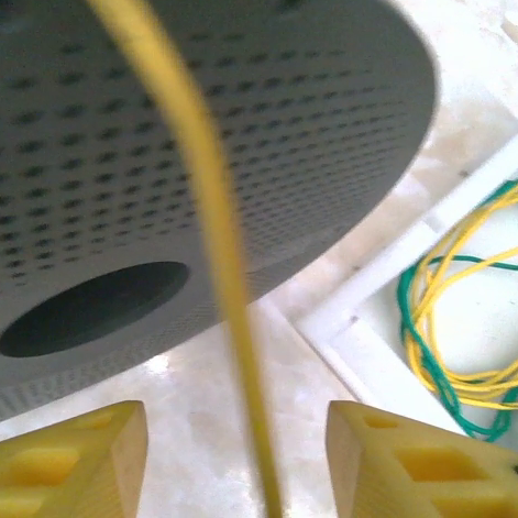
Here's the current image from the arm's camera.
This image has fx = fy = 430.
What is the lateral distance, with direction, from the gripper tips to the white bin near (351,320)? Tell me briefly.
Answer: About 50 mm to the right.
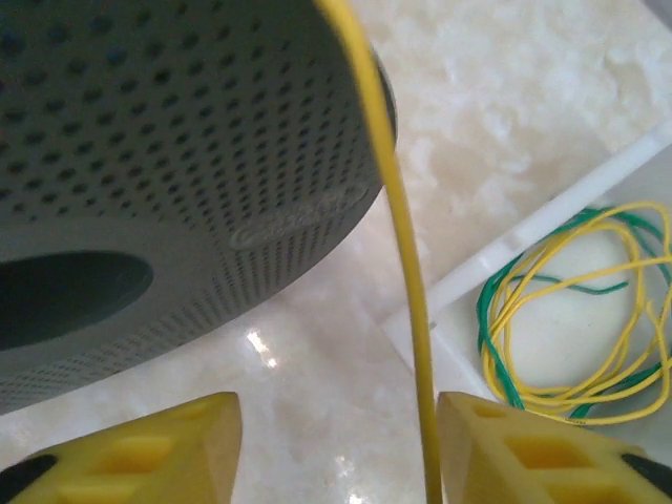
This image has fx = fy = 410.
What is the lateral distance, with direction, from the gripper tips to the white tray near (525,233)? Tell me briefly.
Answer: About 78 mm to the right.
